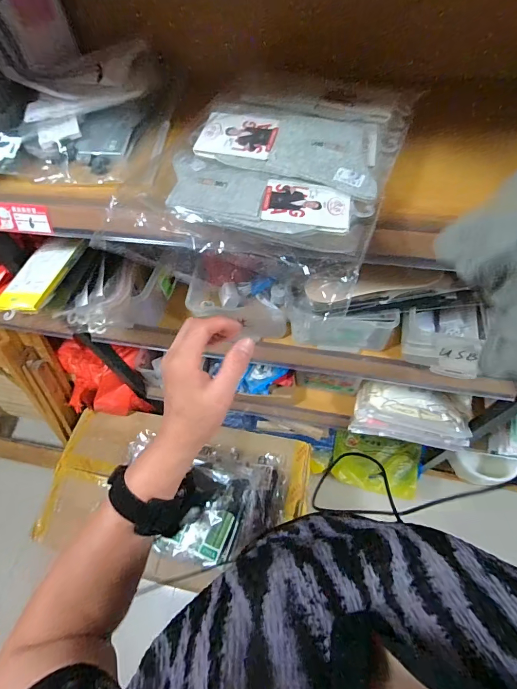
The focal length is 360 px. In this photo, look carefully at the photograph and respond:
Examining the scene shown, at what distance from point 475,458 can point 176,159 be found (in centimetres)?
118.5

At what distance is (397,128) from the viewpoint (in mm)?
446

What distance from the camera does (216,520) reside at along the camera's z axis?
79.2 centimetres

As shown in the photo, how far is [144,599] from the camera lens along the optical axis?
3.102ft

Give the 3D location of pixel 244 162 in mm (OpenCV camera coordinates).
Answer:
(-16, -206, 410)

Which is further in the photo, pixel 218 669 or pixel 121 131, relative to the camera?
pixel 121 131

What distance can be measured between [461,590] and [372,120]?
1.567ft

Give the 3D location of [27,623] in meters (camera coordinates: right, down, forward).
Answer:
(-0.191, 0.230, 0.303)

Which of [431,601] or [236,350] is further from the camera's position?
[236,350]

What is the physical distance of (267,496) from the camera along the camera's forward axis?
96.7 cm

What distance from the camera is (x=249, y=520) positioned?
2.886ft

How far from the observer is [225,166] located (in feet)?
1.36

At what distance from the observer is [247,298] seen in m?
0.76

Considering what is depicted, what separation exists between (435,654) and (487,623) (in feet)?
0.12

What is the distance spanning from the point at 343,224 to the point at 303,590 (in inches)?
12.59

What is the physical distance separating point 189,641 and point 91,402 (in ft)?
3.27

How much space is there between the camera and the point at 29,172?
0.50 metres

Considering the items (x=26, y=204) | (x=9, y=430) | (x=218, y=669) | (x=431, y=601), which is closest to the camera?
(x=218, y=669)

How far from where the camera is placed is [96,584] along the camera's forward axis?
31.7 cm

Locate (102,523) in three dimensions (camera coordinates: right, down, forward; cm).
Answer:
(-14.3, 16.5, 33.6)

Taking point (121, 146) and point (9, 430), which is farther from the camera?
point (9, 430)

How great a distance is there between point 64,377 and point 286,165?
1036 mm

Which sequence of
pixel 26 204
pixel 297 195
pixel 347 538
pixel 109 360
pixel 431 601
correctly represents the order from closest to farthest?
pixel 431 601 < pixel 347 538 < pixel 297 195 < pixel 26 204 < pixel 109 360
